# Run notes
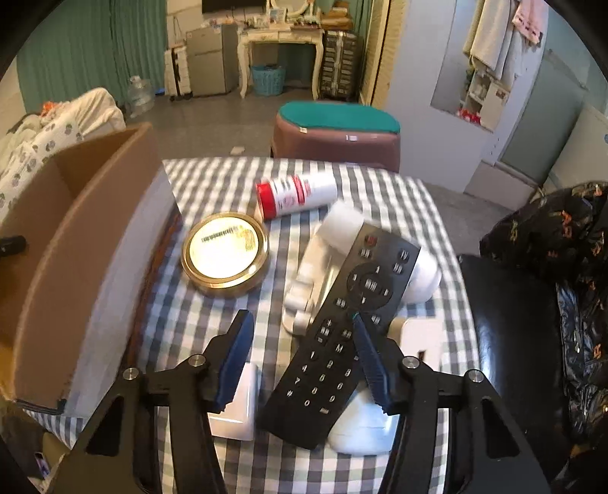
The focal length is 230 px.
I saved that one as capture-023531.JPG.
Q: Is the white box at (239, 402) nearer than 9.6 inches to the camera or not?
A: yep
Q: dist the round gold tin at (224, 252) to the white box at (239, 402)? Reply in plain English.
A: Measured in 3D, the distance from the round gold tin at (224, 252) to the white box at (239, 402) is 4.5 inches.
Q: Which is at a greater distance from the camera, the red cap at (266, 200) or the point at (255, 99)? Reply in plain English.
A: Of the pair the red cap at (266, 200) and the point at (255, 99), the one farther out is the point at (255, 99).
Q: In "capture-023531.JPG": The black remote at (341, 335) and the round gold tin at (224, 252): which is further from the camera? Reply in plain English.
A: Of the black remote at (341, 335) and the round gold tin at (224, 252), the one with the larger depth is the round gold tin.
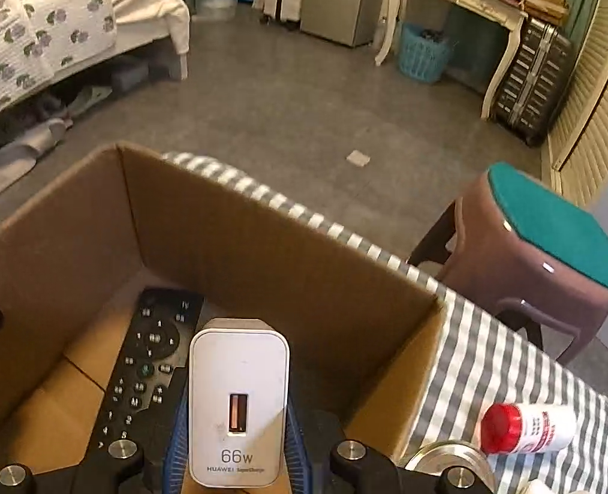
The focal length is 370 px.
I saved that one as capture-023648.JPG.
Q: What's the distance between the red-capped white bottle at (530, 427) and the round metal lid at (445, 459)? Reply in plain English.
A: The 3D distance between the red-capped white bottle at (530, 427) and the round metal lid at (445, 459) comes to 2.8 inches.
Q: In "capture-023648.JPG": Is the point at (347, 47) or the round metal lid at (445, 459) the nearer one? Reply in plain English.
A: Between the point at (347, 47) and the round metal lid at (445, 459), the one more in the foreground is the round metal lid at (445, 459).
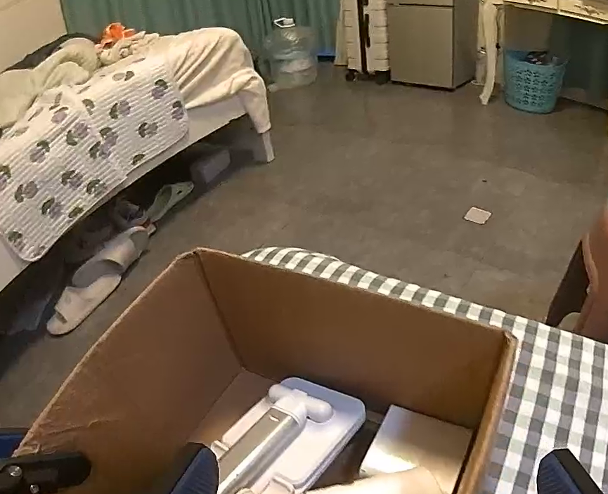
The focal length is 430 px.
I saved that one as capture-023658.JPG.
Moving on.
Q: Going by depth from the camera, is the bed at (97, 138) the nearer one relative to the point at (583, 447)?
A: nope
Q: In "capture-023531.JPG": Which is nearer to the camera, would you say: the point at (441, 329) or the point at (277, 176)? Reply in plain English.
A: Depth-wise, of the point at (441, 329) and the point at (277, 176), the nearer is the point at (441, 329).
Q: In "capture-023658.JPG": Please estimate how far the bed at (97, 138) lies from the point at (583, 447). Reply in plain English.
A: The distance separating the bed at (97, 138) and the point at (583, 447) is roughly 51.9 inches.
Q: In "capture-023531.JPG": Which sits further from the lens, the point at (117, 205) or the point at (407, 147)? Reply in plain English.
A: Out of the point at (407, 147) and the point at (117, 205), the one further from the camera is the point at (407, 147).
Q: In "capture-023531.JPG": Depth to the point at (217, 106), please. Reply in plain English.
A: The point at (217, 106) is at a depth of 67.4 inches.
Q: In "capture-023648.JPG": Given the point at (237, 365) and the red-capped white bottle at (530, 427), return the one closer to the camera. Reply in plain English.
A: Between the point at (237, 365) and the red-capped white bottle at (530, 427), the one more in the foreground is the point at (237, 365).
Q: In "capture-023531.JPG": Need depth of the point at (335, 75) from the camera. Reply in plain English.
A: The picture puts the point at (335, 75) at a depth of 63.6 inches.
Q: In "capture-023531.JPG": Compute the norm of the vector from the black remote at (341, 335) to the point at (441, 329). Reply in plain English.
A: Going straight from the black remote at (341, 335) to the point at (441, 329) covers 2.4 inches.
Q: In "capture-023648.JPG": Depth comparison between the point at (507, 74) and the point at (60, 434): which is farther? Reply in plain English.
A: Of the point at (507, 74) and the point at (60, 434), the one farther from the camera is the point at (507, 74).
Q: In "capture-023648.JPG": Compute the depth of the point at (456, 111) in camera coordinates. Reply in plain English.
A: The distance from the camera to the point at (456, 111) is 73.5 inches.
